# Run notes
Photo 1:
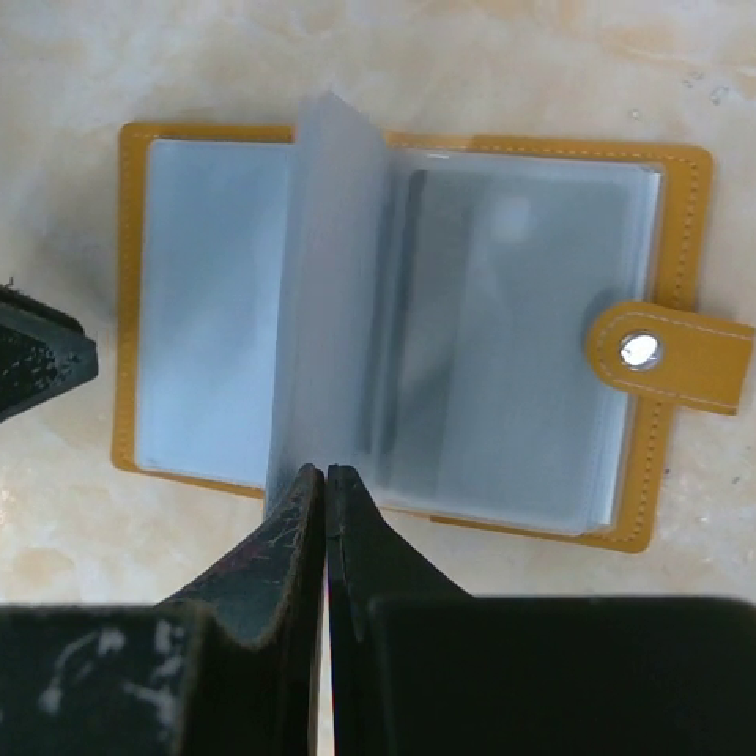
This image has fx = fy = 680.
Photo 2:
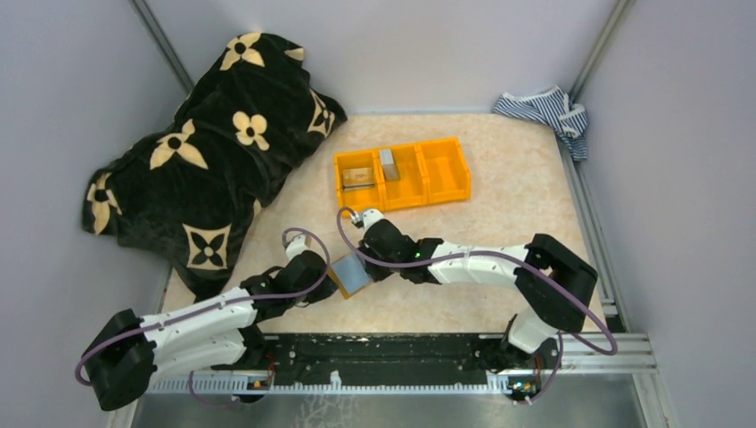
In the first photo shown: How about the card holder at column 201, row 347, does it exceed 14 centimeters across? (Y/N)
N
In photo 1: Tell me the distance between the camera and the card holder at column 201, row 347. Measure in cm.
20.2 centimeters
